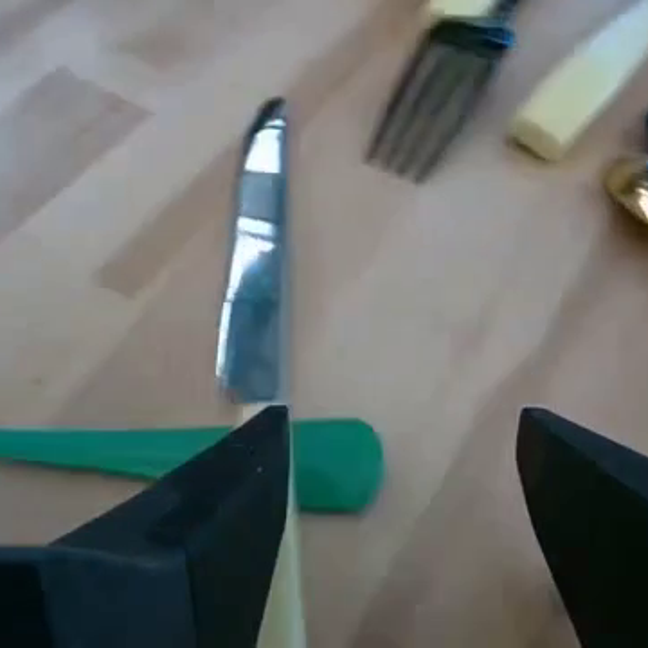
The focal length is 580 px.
wrist-cam vertical offset from the gripper's centerline to the green strip at x=114, y=449	21 millimetres down
L/R of the green strip at x=114, y=449 w.r.t. gripper	left
end effector to the green strip at x=114, y=449 axial	27 millimetres
